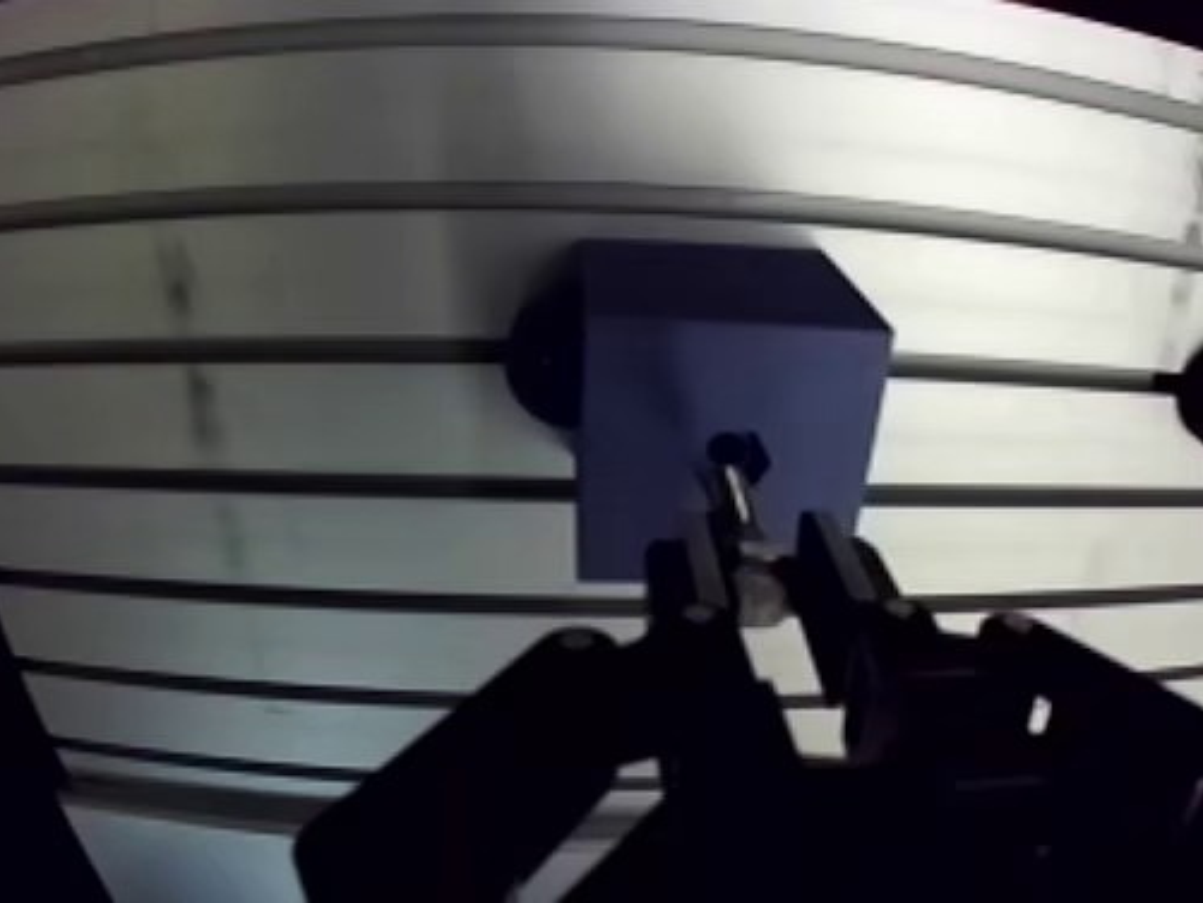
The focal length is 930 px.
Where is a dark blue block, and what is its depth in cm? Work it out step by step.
Pixel: (738, 339)
Edge pixels: (582, 410), (877, 410)
Span in pixels = 877 − 582 = 295 px
True span ≈ 7.3 cm
Depth = focal length × true span / span in pixels = 930 × 7.3 / 295 = 23.0 cm
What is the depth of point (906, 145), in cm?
25.7
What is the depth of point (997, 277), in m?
0.278
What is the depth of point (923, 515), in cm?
32.3
